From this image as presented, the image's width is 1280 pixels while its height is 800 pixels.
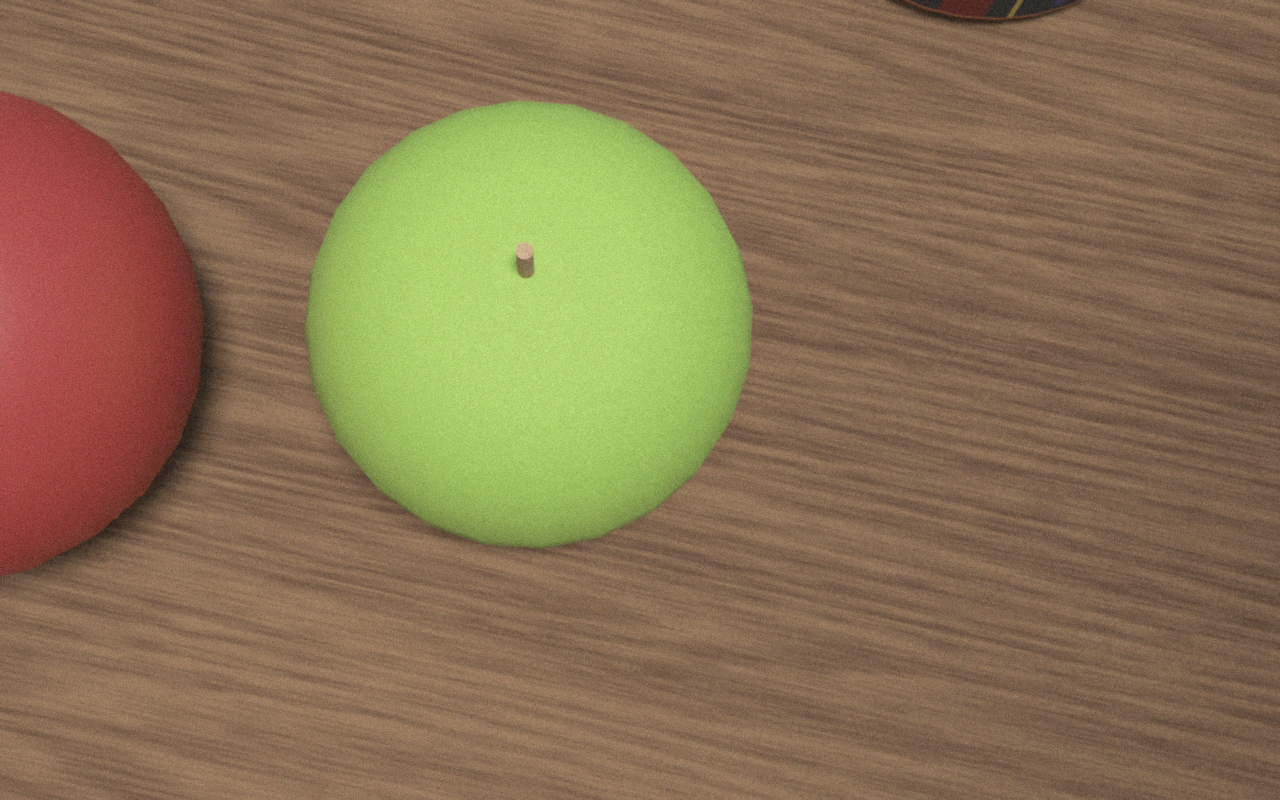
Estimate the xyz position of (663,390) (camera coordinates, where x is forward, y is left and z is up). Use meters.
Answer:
(0.230, -0.004, 0.001)

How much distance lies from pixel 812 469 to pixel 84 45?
165mm

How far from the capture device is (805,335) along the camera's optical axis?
0.295 meters

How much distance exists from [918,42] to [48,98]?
17.3cm

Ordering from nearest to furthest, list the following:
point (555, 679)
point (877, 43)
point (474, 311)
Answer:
1. point (474, 311)
2. point (555, 679)
3. point (877, 43)

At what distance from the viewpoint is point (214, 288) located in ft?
0.956

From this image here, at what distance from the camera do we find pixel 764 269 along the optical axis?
11.72 inches

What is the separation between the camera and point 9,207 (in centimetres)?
22.1

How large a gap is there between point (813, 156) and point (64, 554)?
162mm

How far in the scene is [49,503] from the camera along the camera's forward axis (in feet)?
0.755

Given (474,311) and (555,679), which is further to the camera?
(555,679)

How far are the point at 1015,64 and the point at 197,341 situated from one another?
0.558ft

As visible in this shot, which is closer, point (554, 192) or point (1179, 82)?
point (554, 192)

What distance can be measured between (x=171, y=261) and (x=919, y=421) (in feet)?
0.462

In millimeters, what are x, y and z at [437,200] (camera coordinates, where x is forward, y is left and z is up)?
(229, 30, 30)

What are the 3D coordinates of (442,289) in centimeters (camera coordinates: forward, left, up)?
(22.4, 2.9, 1.6)

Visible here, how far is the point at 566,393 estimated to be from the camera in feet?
0.736

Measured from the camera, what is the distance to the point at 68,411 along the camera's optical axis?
224mm

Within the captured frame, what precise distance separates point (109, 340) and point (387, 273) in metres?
0.043

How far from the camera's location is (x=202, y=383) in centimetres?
28.8

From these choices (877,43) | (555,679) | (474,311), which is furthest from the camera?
(877,43)

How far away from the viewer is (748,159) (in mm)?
302

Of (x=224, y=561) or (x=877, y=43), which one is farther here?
(x=877, y=43)
